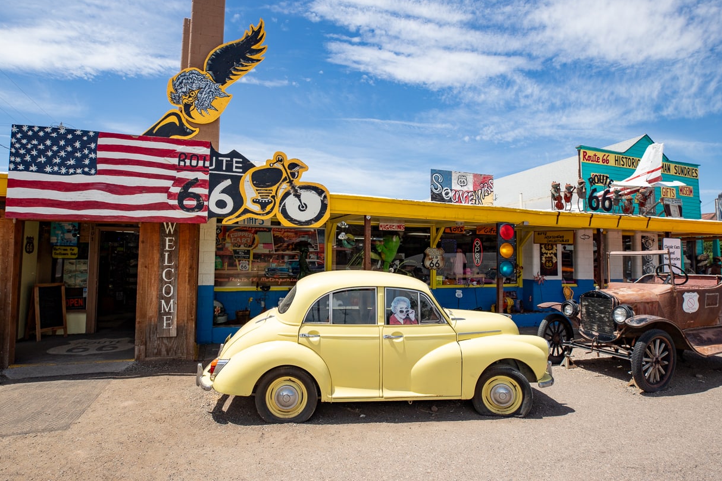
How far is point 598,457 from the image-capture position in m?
4.11

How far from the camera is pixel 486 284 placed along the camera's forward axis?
1239 cm

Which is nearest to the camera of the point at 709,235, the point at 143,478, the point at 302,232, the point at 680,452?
the point at 143,478

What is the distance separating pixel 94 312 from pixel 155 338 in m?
3.59

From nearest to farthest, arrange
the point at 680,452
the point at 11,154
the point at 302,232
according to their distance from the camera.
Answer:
the point at 680,452
the point at 11,154
the point at 302,232

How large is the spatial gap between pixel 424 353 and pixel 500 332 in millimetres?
1147

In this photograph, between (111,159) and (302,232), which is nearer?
(111,159)

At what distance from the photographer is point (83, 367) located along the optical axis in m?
6.72

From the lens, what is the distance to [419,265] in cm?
1166

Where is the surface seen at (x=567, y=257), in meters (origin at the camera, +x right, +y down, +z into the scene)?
(6.35, 0.51, 13.02)

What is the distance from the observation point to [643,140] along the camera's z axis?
60.7 ft

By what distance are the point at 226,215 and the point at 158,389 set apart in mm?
2911

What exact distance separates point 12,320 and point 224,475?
17.8 ft

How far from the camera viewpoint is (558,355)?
785 centimetres

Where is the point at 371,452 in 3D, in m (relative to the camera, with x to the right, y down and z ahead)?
(0.10, 2.07, 4.11)

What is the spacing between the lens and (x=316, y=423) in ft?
15.6

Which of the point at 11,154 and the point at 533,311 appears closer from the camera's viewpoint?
the point at 11,154

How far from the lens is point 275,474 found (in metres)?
3.64

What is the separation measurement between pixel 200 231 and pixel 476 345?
18.9ft

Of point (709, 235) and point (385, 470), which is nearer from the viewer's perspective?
point (385, 470)

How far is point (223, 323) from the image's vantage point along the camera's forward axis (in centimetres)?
924

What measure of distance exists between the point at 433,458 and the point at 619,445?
2.01 m

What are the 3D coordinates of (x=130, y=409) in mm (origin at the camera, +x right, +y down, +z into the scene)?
(-2856, 2093, 5104)
